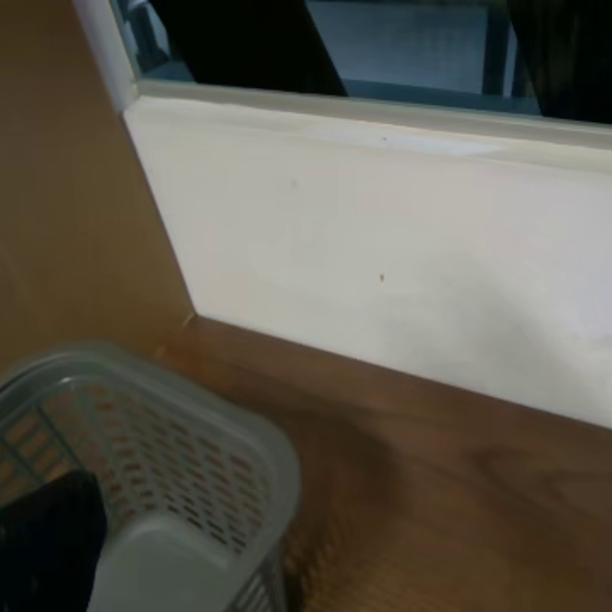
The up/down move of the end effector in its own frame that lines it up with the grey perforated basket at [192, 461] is 11 inches down.
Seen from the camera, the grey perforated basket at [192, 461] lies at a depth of 20 inches.
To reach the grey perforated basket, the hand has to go left.
